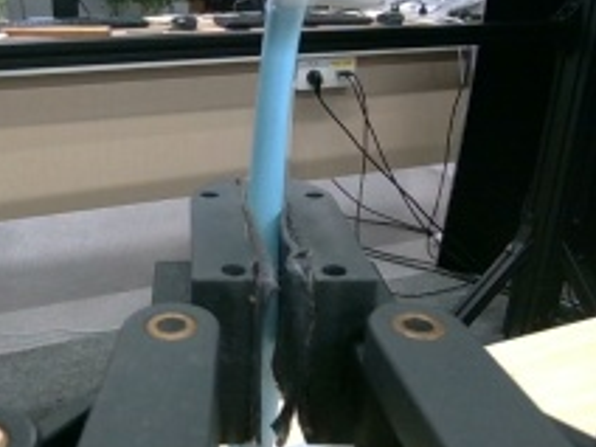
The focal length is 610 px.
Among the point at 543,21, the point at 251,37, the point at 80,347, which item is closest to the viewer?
the point at 251,37

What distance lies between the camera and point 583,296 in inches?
56.39

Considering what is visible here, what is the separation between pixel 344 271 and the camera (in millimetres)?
84

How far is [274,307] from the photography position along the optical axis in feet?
0.298

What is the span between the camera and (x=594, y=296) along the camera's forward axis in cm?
140.4

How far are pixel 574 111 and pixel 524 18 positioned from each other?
21.6cm

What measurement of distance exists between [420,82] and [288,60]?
172.0cm

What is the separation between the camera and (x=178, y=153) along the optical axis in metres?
1.544

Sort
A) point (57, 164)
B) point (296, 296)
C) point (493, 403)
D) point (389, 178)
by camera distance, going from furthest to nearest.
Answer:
point (389, 178) → point (57, 164) → point (296, 296) → point (493, 403)

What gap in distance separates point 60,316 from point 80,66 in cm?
96.9

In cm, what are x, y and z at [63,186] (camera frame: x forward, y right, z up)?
(143.3, -57.7, 8.9)

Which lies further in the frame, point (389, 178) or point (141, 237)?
point (141, 237)

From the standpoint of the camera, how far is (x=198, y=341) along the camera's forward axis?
0.069 metres

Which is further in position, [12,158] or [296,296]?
[12,158]

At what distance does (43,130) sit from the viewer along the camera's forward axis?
1.347m

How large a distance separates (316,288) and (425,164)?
6.055ft

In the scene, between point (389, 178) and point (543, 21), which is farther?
point (389, 178)

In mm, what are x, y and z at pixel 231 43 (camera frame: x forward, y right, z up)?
(969, -108, 292)

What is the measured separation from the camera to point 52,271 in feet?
6.076

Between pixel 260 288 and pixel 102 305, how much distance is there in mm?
1722

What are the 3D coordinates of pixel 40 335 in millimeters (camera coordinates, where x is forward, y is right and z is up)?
(1533, -672, -296)

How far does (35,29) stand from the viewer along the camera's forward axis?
130.4 centimetres

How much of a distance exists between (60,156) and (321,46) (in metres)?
0.718
